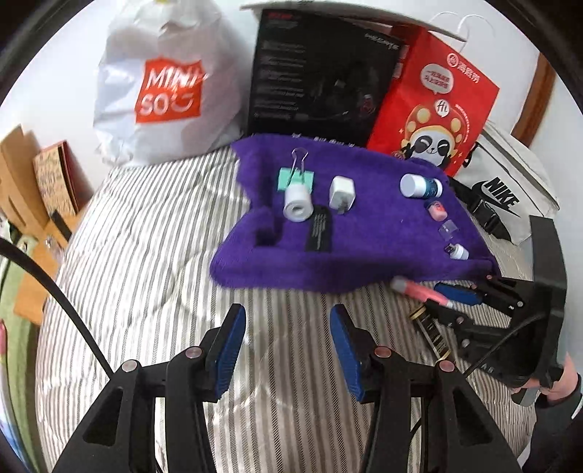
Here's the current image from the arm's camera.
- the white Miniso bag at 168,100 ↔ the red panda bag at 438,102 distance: 40.5 centimeters
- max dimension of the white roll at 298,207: 4.2 centimeters
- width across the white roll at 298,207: 2.8 centimeters
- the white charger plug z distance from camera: 24.6 centimeters
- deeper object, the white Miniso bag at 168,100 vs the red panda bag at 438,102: the red panda bag
